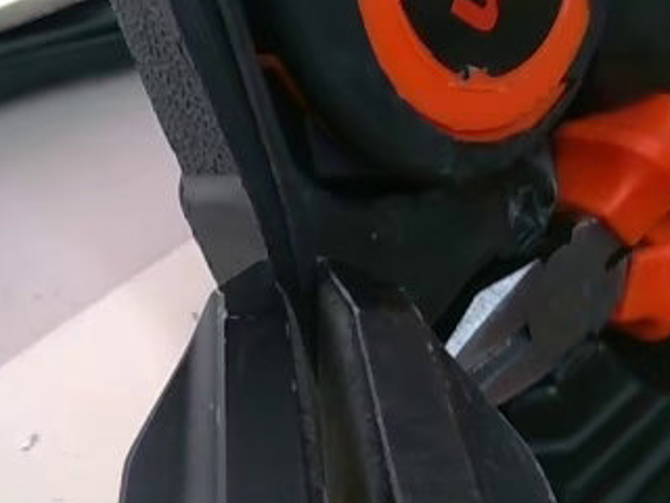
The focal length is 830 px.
depth of point (x=528, y=36)
(Unit: cm) Return JSON.
=> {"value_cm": 11.5}
How far is point (x=528, y=36) located from point (x=616, y=229), in cm? Return JSON.
=> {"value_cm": 3.6}
Looking at this photo, what's the depth of point (x=225, y=317), in cm? Return JSON.
=> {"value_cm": 8.3}
